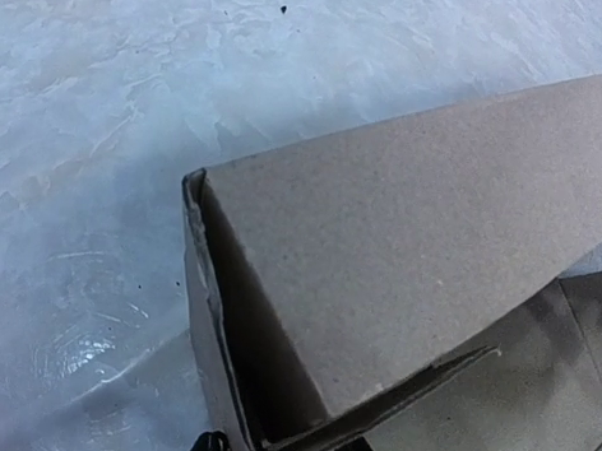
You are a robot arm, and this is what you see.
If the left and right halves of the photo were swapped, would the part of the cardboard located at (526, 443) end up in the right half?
no
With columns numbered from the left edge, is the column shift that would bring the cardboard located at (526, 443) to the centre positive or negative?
negative
